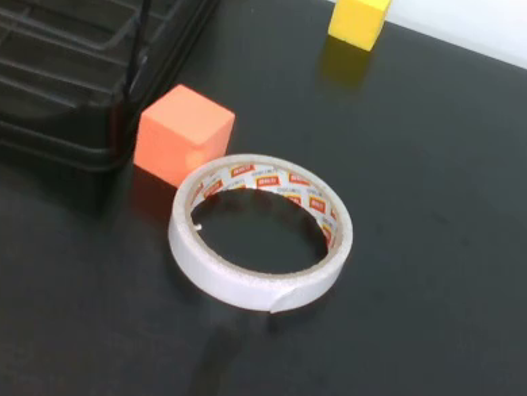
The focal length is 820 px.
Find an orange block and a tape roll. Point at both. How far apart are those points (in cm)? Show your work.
Orange block: pixel (185, 131), depth ≈ 43.4 cm
Tape roll: pixel (258, 291), depth ≈ 40.0 cm
Difference in the image plane ≈ 9.0 cm
Depth difference = 43.4 - 40.0 = 3.4 cm
Total distance = sqrt(difference in the image plane^2 + depth difference^2) = sqrt(9.0^2 + 3.4^2) = 9.6 cm
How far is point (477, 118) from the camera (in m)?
0.600
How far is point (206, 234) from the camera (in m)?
0.433
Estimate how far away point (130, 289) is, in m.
0.394
